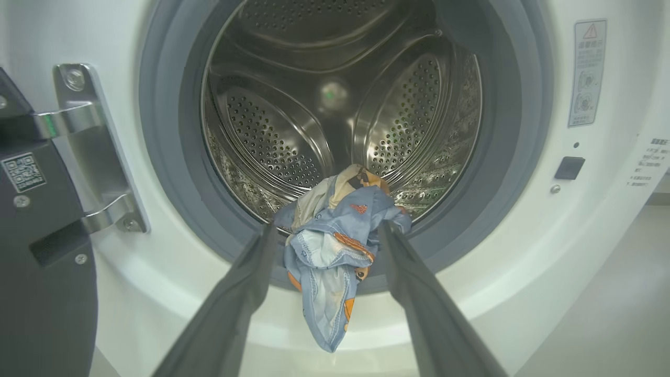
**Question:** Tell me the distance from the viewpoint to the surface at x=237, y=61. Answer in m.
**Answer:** 0.484 metres.

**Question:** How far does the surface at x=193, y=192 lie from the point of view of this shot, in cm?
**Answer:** 22.0 centimetres.

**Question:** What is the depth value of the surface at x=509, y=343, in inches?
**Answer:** 13.5 inches.

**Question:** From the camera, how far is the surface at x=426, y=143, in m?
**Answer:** 0.579 metres.

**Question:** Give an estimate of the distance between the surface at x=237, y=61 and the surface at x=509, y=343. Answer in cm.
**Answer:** 65.4 centimetres.

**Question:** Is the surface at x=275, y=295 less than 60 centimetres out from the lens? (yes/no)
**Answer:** Yes.

